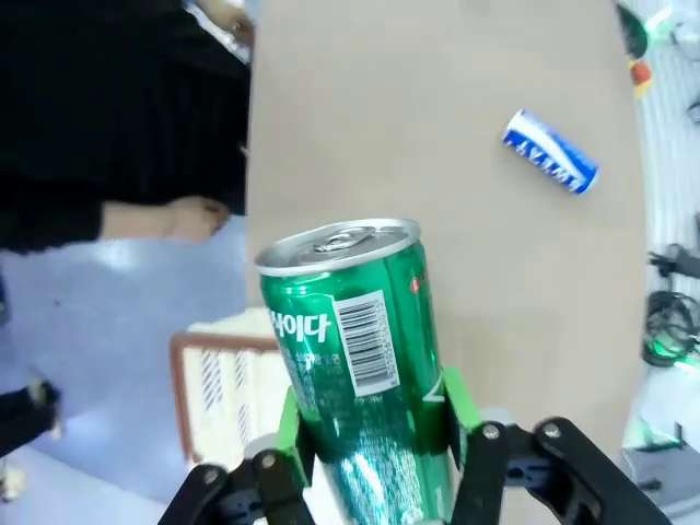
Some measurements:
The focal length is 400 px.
The camera sees the spot at (184, 412) at a depth of 14.4 inches.
Of the spot at (537, 389) and the green can at (351, 317), the one nearer the lens is the green can at (351, 317).
Relative to the camera, the spot at (263, 191) sits at a depth of 21.5 inches.
From the viewpoint of this photo, the spot at (636, 141) is 18.2 inches away.
In camera coordinates, the spot at (649, 62) has a depth of 22.0 inches.
